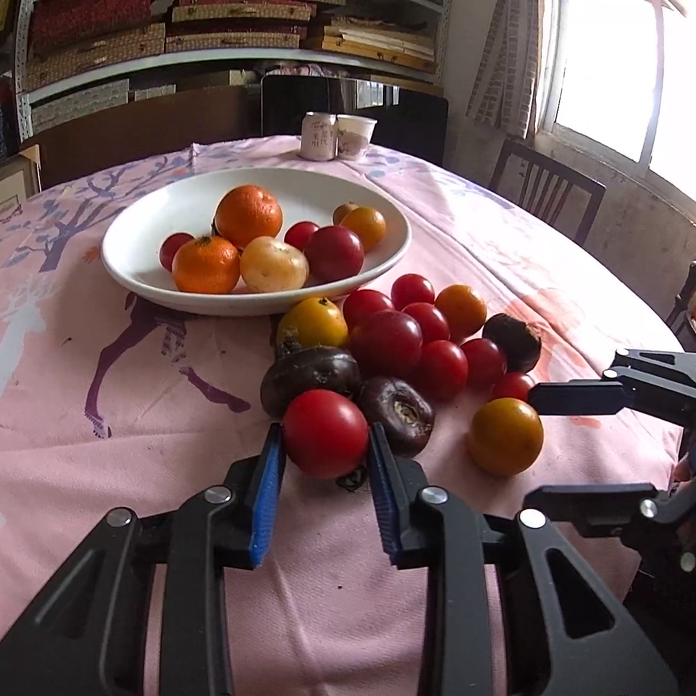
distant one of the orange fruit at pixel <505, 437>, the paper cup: The paper cup.
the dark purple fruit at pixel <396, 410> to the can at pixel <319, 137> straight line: 536 mm.
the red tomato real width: 30 mm.
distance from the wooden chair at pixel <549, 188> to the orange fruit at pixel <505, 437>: 993 mm.
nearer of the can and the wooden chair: The can.
